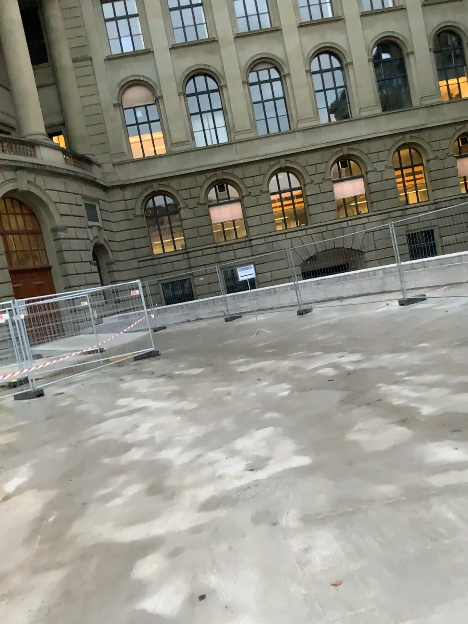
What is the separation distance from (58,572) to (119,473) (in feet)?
4.88

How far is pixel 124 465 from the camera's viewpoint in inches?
180

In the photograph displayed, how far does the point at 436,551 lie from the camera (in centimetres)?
238

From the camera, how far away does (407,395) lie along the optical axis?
4969 mm

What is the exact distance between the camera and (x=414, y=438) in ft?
12.5

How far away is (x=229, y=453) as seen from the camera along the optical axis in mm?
4367

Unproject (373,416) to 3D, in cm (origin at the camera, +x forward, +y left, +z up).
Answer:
(455, -123, -98)

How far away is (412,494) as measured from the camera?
9.69 ft

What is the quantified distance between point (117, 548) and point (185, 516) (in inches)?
17.9

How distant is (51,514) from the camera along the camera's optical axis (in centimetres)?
380

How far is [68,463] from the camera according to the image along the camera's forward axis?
497 cm

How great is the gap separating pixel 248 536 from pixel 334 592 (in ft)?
2.37

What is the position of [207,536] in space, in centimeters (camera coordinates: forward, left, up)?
(295, 15, -132)

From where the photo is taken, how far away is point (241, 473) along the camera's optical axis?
152 inches

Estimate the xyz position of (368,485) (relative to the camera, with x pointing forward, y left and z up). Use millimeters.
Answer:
(3201, -836, -1113)
